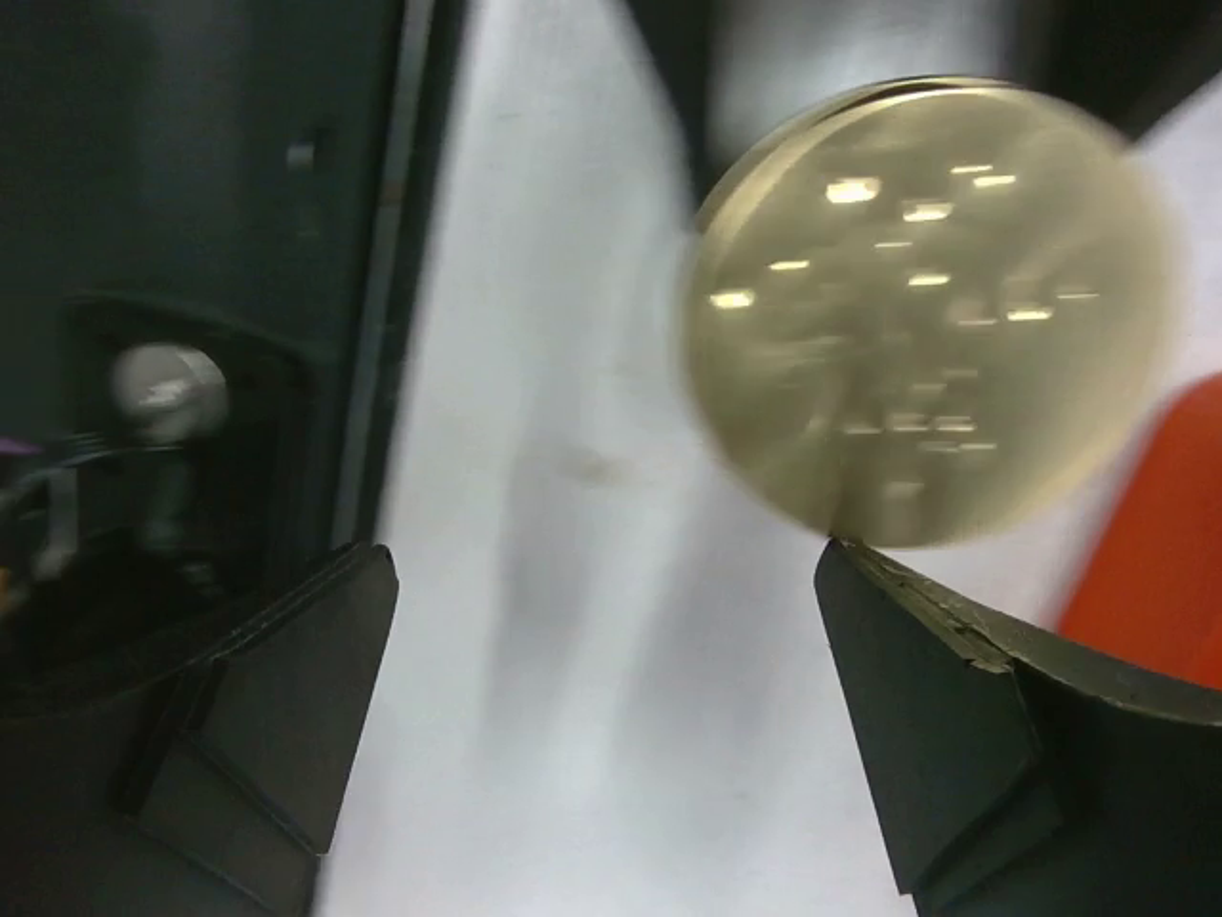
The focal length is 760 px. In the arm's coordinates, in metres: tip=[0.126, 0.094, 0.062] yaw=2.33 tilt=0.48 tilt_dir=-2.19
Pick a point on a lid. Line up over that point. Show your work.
Lid: at (936, 306)
Spot straight below the gripper: (619, 435)
Offset right in the image ≈ 0.057 m
Offset up in the image ≈ 0.050 m
Image right, in the arm's axes = (cos(yaw), sin(yaw)) = (cos(2.33), sin(2.33)) = (-0.688, 0.725)
Image up, in the arm's axes = (-sin(yaw), cos(yaw)) = (-0.725, -0.688)
Move = offset right × image right + offset up × image up = 0.057 × (-0.688, 0.725) + 0.050 × (-0.725, -0.688) = (-0.075, 0.007) m
New position = tip + move = (0.126, 0.094) + (-0.075, 0.007) = (0.051, 0.101) m
Length of the move = √((-0.075)² + 0.007²) = 0.075 m
Lined up before the move (within 0.02 m)? 0.075 ≥ 0.02, so no
